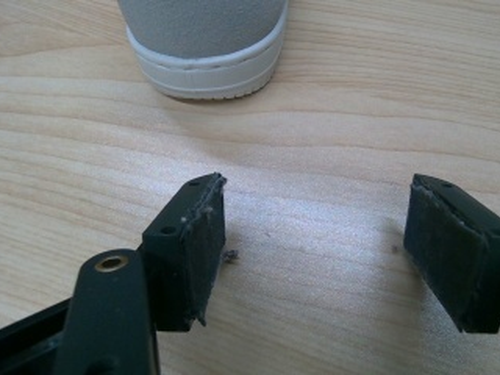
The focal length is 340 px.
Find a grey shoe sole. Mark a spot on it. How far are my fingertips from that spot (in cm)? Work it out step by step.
Where the fingertips would meet: pixel (315, 207), depth ≈ 11.2 cm
Grey shoe sole: pixel (227, 75), depth ≈ 12.0 cm
Forward = object depth − fingertip depth = 12.0 − 11.2 = 0.8 cm
Right of the fingertips ≈ -3.0 cm
Down from the fingertips ≈ -4.6 cm
Total distance = √(forward² + right² + down²) = √(0.8² + (-3.0)² + (-4.6)²) = 5.5 cm
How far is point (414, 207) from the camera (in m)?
0.09
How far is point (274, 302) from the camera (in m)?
0.10
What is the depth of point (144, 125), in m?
0.13
